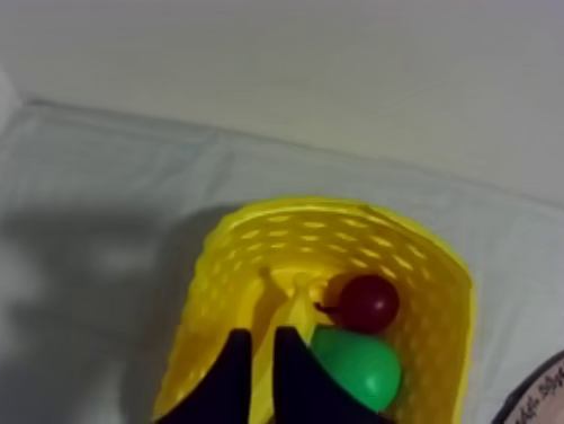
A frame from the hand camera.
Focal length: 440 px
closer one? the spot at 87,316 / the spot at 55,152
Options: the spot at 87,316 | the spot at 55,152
the spot at 87,316
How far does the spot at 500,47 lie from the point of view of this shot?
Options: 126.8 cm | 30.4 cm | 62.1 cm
30.4 cm
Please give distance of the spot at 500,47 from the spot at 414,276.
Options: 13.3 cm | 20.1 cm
20.1 cm
